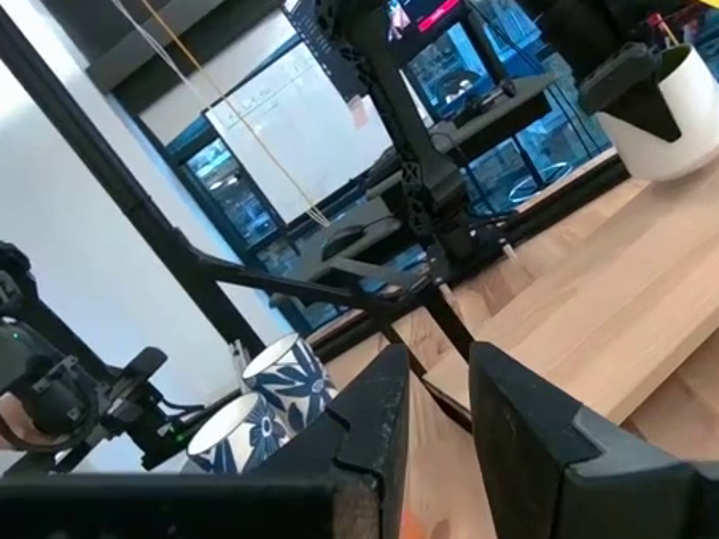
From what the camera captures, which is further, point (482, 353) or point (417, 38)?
point (417, 38)

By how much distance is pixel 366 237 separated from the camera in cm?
118.0

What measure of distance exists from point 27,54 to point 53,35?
10.912 feet

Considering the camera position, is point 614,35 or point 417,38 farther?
point 417,38

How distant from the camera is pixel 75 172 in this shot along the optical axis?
3.147 metres

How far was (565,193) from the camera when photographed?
769 millimetres

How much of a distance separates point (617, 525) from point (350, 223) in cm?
132.3

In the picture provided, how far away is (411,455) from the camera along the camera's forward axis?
46.3cm

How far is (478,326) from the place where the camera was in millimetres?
598

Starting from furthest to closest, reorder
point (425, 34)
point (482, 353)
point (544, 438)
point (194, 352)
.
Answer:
1. point (194, 352)
2. point (425, 34)
3. point (482, 353)
4. point (544, 438)

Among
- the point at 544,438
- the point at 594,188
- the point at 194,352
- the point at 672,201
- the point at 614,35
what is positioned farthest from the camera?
the point at 194,352

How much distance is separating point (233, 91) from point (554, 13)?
3313 millimetres

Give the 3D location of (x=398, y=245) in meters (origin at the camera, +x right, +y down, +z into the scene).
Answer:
(0.089, -0.053, 1.151)

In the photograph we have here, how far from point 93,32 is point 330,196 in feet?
6.072

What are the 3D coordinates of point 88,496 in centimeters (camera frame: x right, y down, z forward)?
(-1.9, 1.6, 3.6)

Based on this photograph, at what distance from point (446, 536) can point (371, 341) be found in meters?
0.442

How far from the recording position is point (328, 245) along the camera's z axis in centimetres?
128.5

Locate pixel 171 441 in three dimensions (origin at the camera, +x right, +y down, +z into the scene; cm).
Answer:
(-31.9, 29.2, 89.0)

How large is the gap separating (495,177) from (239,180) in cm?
175.5

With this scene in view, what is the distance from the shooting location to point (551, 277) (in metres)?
0.491

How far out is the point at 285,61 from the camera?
10.814 feet

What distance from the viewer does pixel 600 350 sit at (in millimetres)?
349
